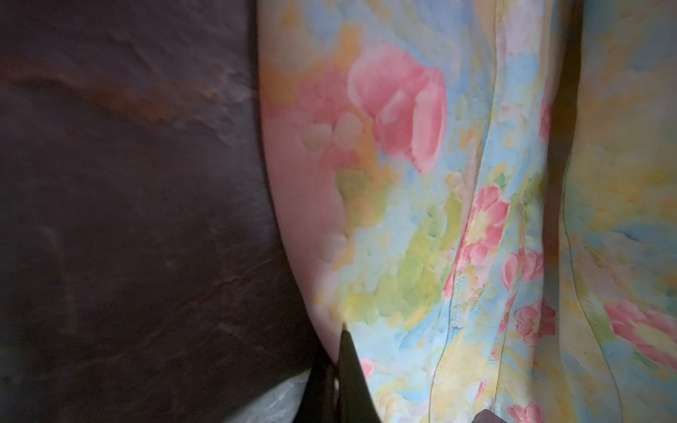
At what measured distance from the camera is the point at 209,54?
2.14 inches

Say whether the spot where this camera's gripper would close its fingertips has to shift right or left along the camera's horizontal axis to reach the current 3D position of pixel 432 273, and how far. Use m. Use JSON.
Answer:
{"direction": "right", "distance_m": 0.041}

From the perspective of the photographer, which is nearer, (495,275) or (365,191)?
(365,191)

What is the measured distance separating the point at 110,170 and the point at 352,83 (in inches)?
2.25

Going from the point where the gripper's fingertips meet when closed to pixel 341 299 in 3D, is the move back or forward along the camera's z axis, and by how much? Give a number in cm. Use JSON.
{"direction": "back", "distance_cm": 1.7}

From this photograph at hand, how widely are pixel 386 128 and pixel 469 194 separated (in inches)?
2.49

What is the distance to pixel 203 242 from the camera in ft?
0.202

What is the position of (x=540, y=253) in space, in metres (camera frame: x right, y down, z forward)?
(0.176, 0.036, 0.205)

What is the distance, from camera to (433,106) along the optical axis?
0.078m

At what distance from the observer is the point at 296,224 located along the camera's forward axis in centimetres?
7.0

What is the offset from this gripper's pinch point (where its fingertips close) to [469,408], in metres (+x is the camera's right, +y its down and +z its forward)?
(0.108, 0.100, 0.097)

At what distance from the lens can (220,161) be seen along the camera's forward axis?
0.060 metres

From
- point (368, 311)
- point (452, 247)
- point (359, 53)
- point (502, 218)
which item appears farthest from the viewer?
point (502, 218)

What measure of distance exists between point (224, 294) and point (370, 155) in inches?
2.21

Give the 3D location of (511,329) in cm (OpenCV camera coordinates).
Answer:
(15.6, 9.9, 21.1)

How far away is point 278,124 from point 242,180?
0.056ft

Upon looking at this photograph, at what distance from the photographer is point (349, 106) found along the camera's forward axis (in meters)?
0.064

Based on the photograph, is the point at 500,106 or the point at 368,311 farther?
the point at 500,106

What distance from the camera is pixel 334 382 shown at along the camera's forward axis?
0.233ft

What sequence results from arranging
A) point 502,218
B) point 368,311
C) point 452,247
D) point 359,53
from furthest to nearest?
point 502,218, point 452,247, point 368,311, point 359,53

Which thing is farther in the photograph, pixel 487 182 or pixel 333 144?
pixel 487 182

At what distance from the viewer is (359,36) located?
2.39 inches

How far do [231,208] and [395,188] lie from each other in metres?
0.049

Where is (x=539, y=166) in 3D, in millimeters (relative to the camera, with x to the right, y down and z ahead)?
(145, -29, 169)

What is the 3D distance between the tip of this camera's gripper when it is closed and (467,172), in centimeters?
8.6

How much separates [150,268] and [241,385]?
47 mm

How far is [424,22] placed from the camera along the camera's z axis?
2.75 inches
